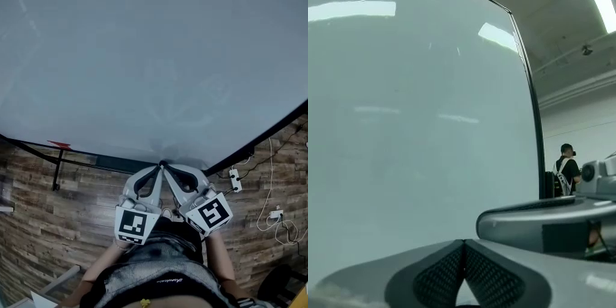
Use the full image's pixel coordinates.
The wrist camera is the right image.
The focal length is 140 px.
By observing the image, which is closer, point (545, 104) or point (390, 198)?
point (390, 198)

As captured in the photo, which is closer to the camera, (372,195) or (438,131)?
(372,195)

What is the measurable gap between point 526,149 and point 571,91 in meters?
2.994

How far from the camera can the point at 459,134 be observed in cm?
18.6

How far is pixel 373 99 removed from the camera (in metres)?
0.142

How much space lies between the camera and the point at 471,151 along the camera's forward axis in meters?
0.190

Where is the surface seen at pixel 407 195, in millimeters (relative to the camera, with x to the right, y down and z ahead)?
(-60, 45, 141)

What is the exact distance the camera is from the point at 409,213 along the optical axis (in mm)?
137

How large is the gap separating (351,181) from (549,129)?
342.0 cm

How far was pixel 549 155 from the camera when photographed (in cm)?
272.7

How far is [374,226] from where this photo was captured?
117 millimetres

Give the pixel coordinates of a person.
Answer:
(566, 168)

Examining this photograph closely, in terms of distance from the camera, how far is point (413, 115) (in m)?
0.161

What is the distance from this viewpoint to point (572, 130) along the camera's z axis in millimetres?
2329

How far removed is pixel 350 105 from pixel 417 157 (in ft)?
0.327

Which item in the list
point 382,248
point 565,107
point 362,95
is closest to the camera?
point 382,248

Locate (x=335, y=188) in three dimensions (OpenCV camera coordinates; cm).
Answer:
(-13.0, 3.3, 10.7)

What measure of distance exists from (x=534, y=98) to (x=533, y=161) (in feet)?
0.522
